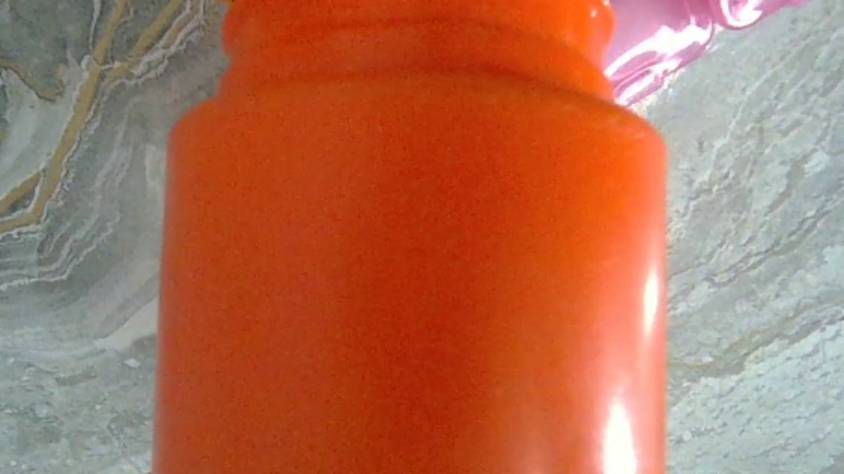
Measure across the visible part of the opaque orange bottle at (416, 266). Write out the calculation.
True span ≈ 5.2 cm
Edges: (163, 266), (665, 266)
Apparent span = 665 - 163 = 502 px
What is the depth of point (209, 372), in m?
0.055
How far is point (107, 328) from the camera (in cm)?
12.3
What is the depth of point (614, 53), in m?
0.086
